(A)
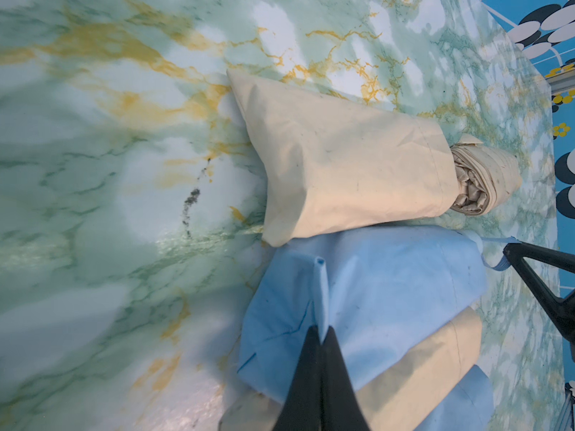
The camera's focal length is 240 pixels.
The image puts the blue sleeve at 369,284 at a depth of eleven centimetres.
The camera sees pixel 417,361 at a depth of thirteen centimetres.
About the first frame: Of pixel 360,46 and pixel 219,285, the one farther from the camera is pixel 360,46.
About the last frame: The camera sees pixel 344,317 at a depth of ten centimetres.
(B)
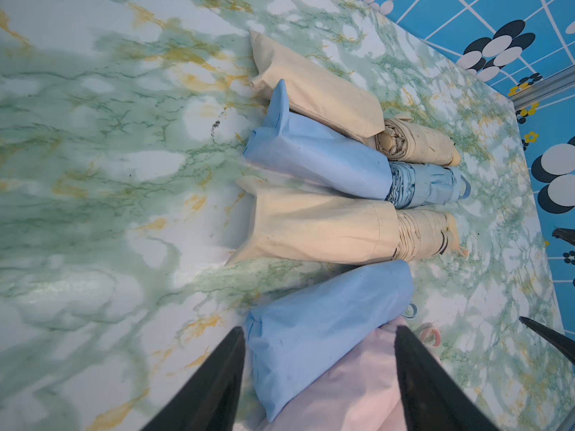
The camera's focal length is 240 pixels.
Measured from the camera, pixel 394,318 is twenty-five centimetres away.
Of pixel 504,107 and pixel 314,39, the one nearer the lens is pixel 314,39.
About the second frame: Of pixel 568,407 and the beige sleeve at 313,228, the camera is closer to the beige sleeve at 313,228.
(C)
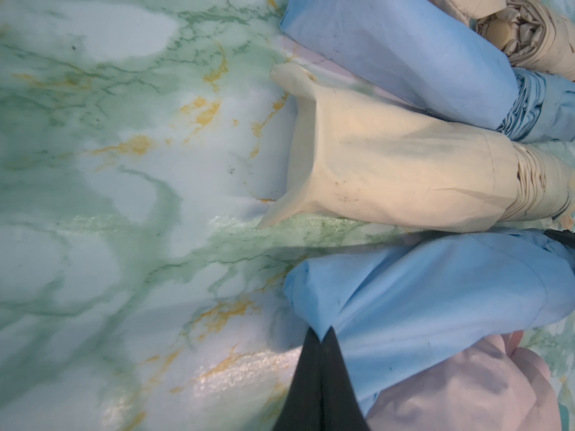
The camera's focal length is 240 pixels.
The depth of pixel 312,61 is fourteen centimetres.
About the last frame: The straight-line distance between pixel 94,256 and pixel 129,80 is seven centimetres.
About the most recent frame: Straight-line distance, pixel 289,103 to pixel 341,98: four centimetres.
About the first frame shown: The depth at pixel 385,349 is eleven centimetres.
